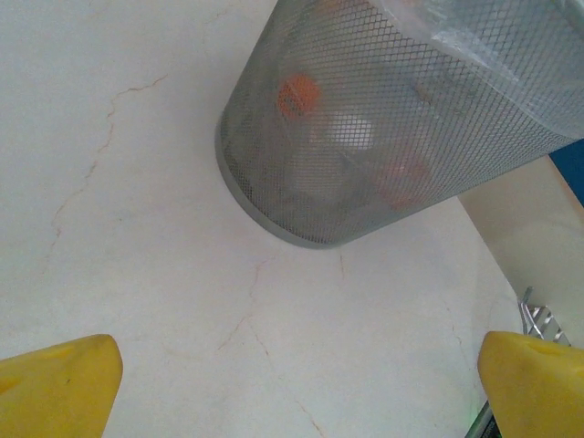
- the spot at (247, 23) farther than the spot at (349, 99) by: 262 mm
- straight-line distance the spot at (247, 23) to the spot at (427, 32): 380 mm
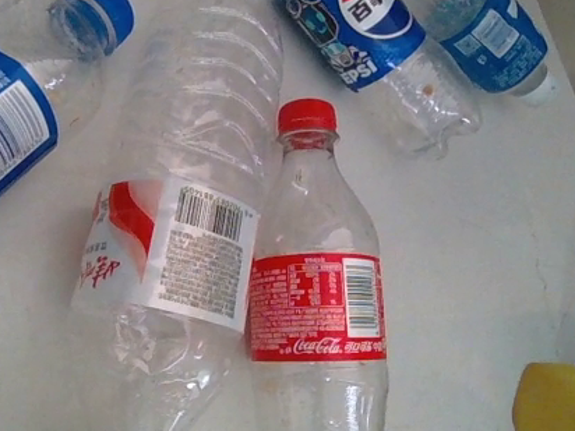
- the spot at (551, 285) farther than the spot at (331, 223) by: 219 mm
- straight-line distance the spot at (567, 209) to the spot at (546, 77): 136 mm
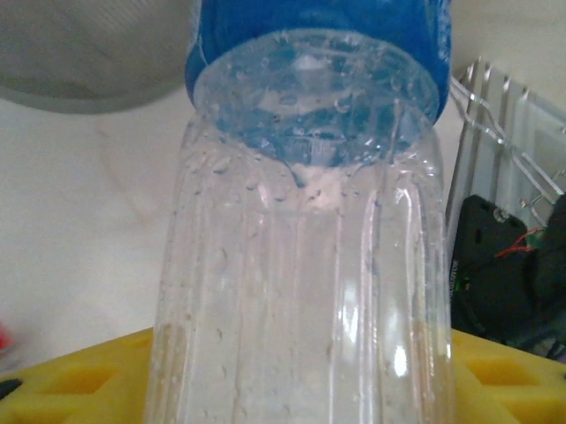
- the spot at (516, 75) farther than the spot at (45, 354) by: 246 mm
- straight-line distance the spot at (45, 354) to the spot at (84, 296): 35 mm
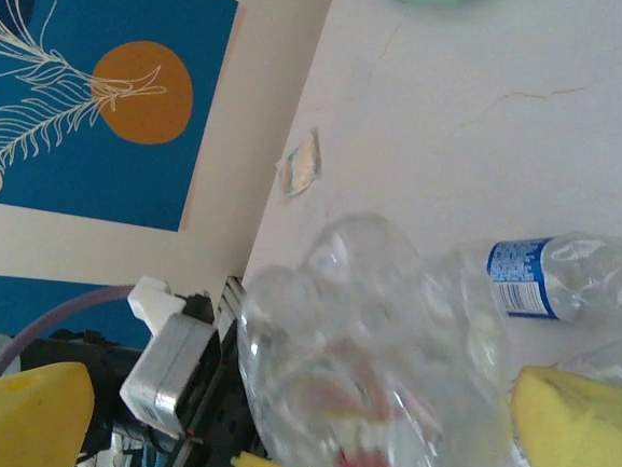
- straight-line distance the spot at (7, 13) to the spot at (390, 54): 524 mm
